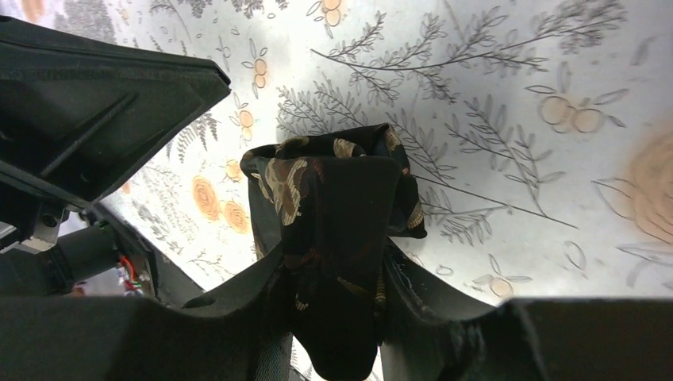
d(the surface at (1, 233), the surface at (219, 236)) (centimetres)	16.3
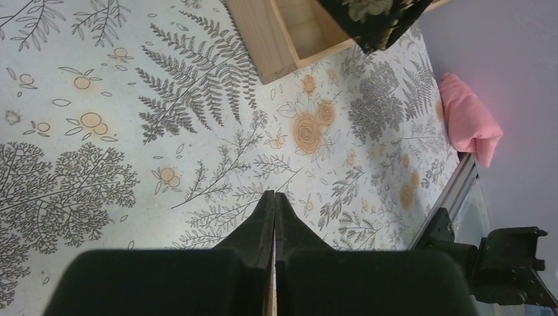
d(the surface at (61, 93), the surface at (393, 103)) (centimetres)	40.1
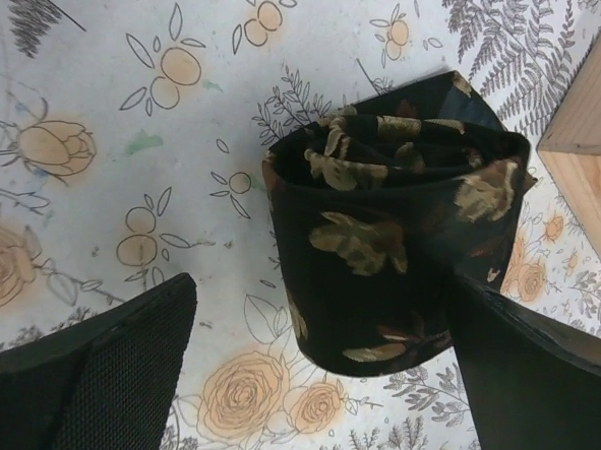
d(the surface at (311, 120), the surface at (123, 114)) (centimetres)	6.8
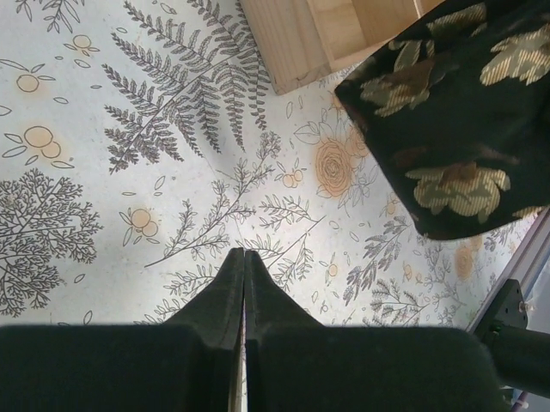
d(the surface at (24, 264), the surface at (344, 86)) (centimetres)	15.3
